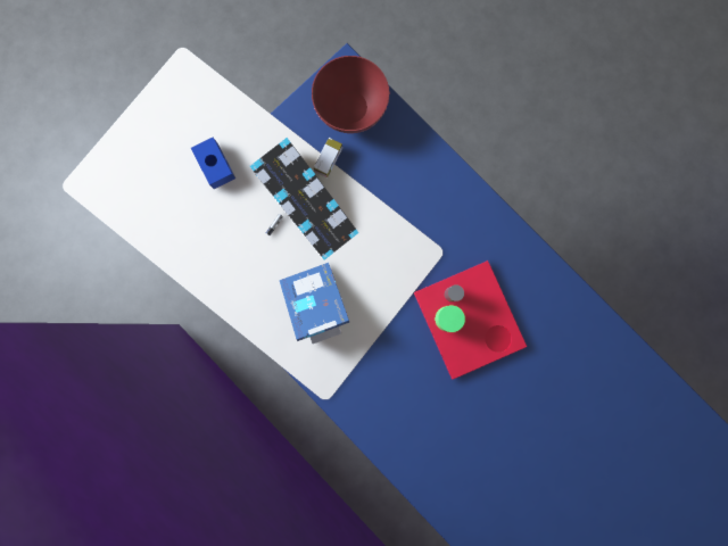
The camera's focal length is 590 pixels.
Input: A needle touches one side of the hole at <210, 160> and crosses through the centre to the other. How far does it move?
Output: ~0.02 meters
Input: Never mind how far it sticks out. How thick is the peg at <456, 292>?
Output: ~0.03 meters
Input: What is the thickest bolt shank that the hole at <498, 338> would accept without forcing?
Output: ~0.05 meters
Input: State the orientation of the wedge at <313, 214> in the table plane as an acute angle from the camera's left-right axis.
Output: ~51°
